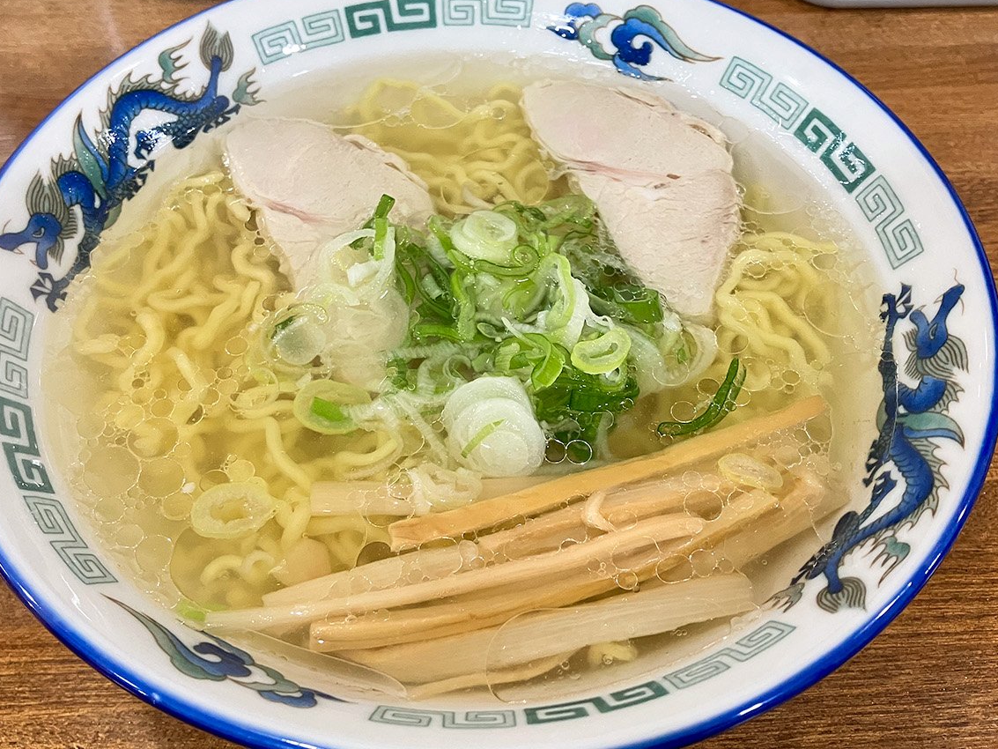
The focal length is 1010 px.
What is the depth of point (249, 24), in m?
0.237
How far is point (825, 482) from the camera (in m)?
0.181
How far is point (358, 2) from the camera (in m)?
0.245
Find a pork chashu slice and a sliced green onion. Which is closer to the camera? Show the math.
Pork chashu slice: pixel (646, 181), depth ≈ 22.9 cm
Sliced green onion: pixel (711, 408), depth ≈ 19.2 cm
Depths: 19.2 < 22.9
Closer to the camera: sliced green onion
